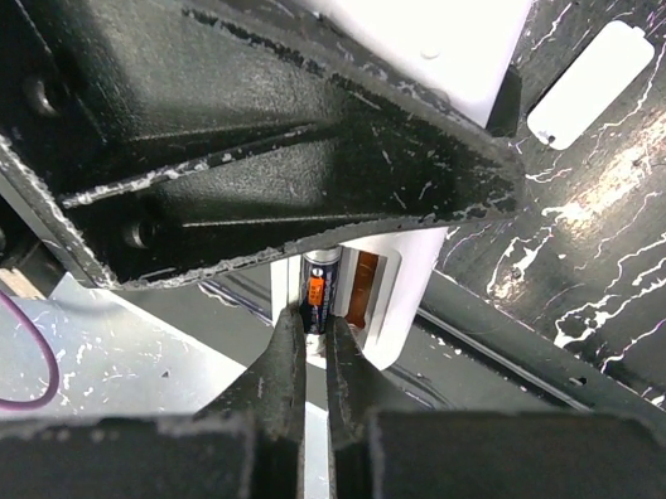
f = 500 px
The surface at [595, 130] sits 10.2 inches from the camera.
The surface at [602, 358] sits 13.0 inches from the camera.
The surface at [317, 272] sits 5.1 inches from the camera.
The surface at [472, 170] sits 3.3 inches from the camera.
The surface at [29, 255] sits 3.6 inches from the camera.
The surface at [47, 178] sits 3.2 inches from the camera.
